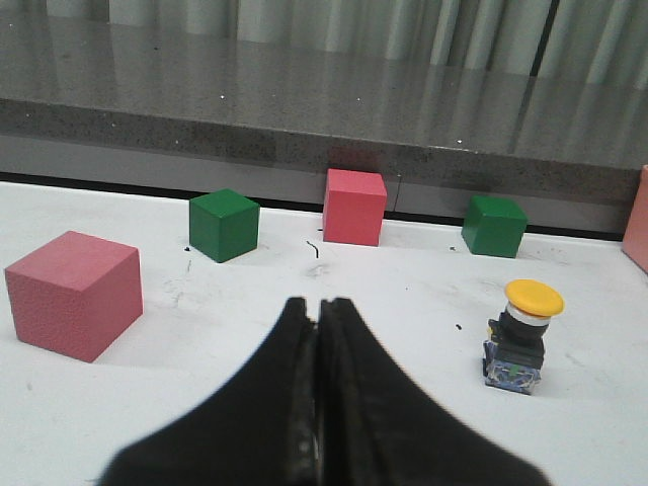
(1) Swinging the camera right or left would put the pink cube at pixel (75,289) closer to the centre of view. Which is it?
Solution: Left.
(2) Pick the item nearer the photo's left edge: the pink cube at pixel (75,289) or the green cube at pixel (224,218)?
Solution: The pink cube.
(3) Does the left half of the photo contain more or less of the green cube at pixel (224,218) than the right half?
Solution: More.
